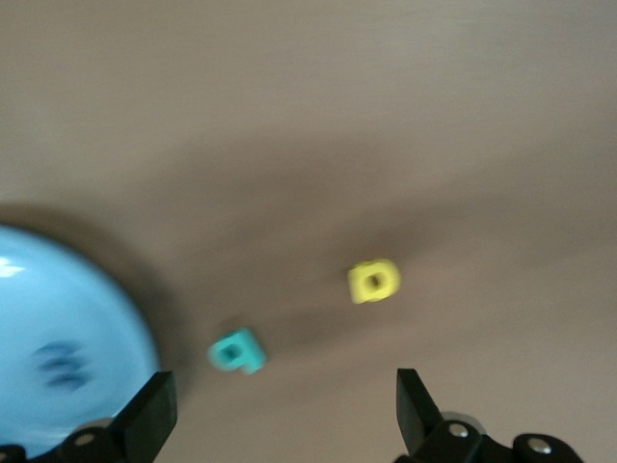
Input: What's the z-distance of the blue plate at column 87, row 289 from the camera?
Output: 233 mm.
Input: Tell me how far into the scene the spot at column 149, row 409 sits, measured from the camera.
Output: 126 mm.
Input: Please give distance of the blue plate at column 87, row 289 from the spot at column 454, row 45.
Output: 254 mm.
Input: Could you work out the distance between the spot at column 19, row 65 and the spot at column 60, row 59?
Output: 22 mm.
